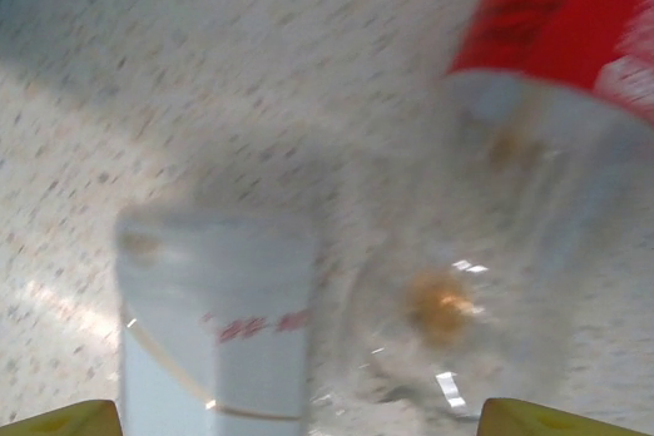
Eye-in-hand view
**To make the white-labelled bottle at (216,363) bump the red-labelled bottle at (566,13) by a sideways shove, should the shove go leftward or rightward, as the camera sees it?**
rightward

**When the white-labelled bottle at (216,363) is dragged toward the photo's centre, which side of it trails, left or right?**
left

